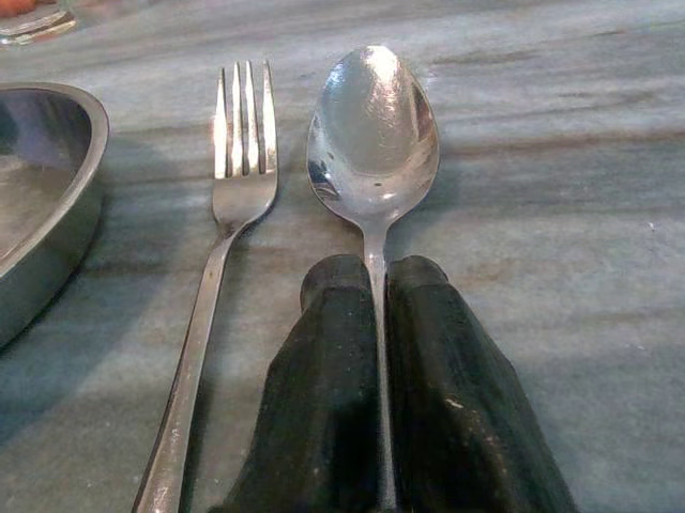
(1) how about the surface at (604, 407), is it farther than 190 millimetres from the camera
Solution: Nope
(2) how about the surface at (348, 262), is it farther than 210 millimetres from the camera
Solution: Nope
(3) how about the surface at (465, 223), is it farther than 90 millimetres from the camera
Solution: Yep
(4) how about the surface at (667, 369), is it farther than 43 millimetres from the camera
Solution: Yep
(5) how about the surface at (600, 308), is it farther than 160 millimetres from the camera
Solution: Nope
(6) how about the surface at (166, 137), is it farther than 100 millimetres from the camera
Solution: Yep
